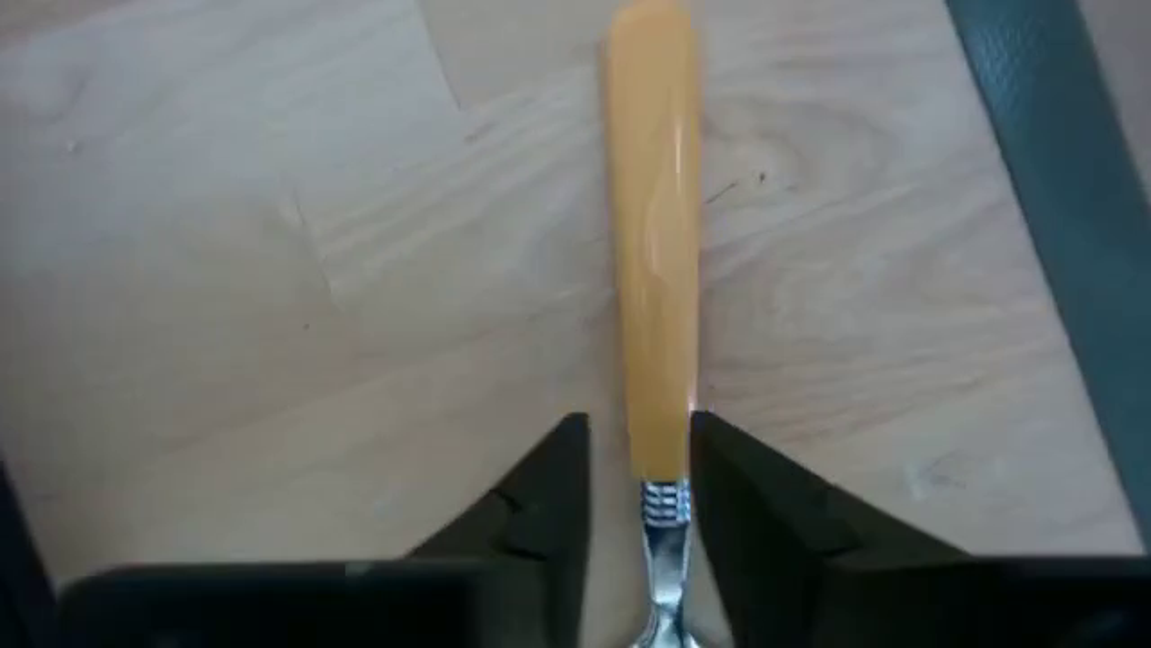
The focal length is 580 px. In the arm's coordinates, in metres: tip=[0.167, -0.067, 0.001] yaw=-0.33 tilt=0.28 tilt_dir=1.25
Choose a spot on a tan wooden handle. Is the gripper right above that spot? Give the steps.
Tan wooden handle: at (650, 53)
Going straight down, the gripper lands at: (631, 422)
Error right in the picture ≈ 0.005 m
Error up in the picture ≈ 0.072 m
Picture right, in the arm's axes = (cos(yaw), sin(yaw)) = (cos(-0.33), sin(-0.33)) = (0.946, -0.324)
Picture up, in the arm's axes = (-sin(yaw), cos(yaw)) = (0.324, 0.946)
Move = error right × picture right + error up × picture up = 0.005 × (0.946, -0.324) + 0.072 × (0.324, 0.946) = (0.028, 0.066) m
New position = tip + move = (0.167, -0.067) + (0.028, 0.066) = (0.195, -0.001) m
Distance to move = √(0.028² + 0.066²) = 0.072 m
Lined up (within 0.02 m)? 0.072 ≥ 0.02, so no
